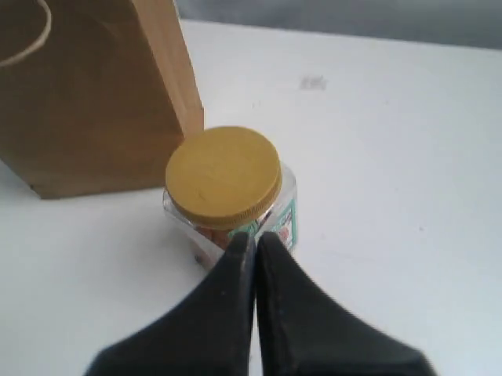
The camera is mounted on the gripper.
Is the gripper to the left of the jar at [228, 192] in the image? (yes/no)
No

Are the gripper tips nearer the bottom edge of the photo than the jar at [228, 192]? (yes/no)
Yes

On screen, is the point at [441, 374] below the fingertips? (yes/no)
Yes

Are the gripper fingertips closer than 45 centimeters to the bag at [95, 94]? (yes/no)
Yes

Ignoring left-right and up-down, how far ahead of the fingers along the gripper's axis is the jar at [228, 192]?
About 17.0 centimeters

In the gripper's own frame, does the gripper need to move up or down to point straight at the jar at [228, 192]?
Down

